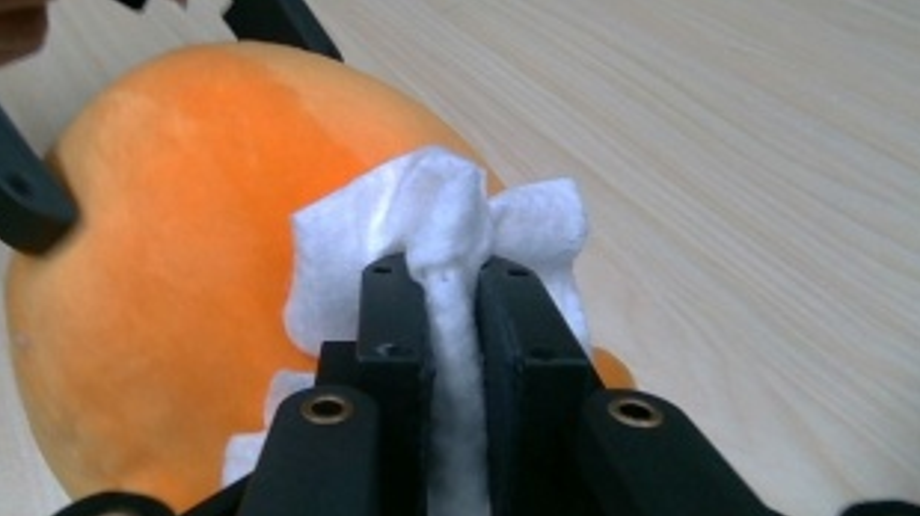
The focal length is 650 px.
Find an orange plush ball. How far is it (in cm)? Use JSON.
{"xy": [241, 126], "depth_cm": 11.6}
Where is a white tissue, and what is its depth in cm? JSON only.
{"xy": [414, 206], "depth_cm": 10.2}
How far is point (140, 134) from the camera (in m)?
0.120
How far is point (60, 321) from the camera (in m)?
0.112
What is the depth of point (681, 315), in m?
0.231
